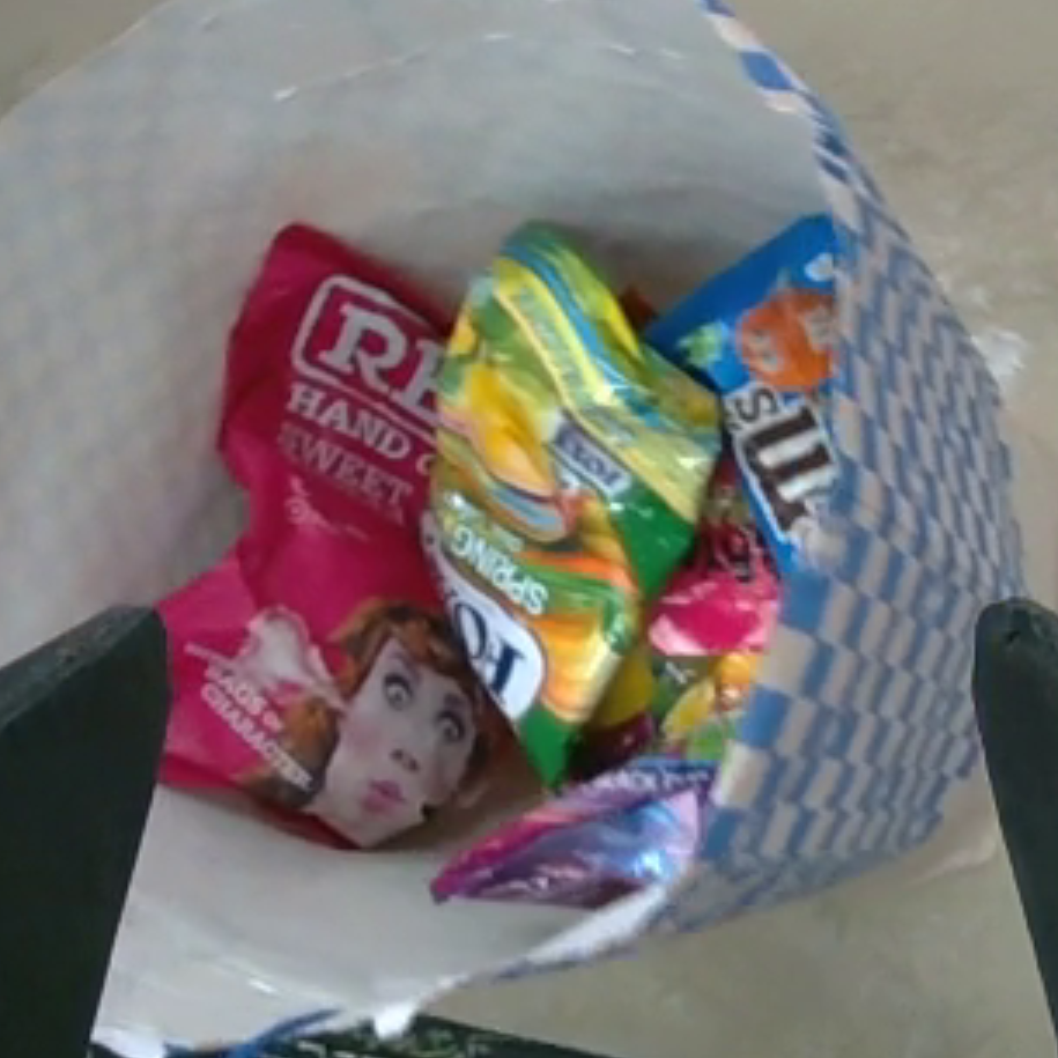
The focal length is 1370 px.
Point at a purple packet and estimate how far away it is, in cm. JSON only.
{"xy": [619, 834], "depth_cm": 35.7}
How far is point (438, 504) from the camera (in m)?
0.460
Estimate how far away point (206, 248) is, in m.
0.442
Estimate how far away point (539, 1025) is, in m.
0.535
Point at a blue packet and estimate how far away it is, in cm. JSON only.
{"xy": [751, 331], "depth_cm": 39.0}
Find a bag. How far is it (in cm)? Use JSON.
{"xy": [411, 81], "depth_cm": 39.4}
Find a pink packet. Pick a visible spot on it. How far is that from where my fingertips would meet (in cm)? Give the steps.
Where the fingertips would meet: pixel (567, 624), depth ≈ 15.0 cm
Pink packet: pixel (327, 695), depth ≈ 44.0 cm
Forward = object depth - fingertip depth = 44.0 - 15.0 = 29.0 cm
Right of the fingertips ≈ -8.0 cm
Down from the fingertips ≈ 5.4 cm
Total distance = √(forward² + right² + down²) = √(29.0² + (-8.0)² + 5.4²) = 30.6 cm
